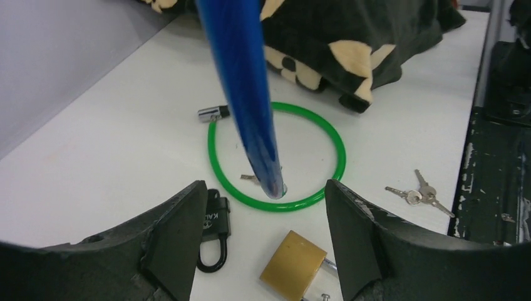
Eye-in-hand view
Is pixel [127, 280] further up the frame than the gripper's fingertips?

No.

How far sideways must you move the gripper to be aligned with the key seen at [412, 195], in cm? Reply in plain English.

That's 18.5 centimeters right.

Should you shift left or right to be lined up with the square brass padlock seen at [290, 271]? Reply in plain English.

Easy: right.

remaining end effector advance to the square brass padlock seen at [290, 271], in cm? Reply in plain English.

Still 0.7 centimeters.

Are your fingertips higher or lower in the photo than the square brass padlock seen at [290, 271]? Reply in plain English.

The fingertips are higher in the photo.

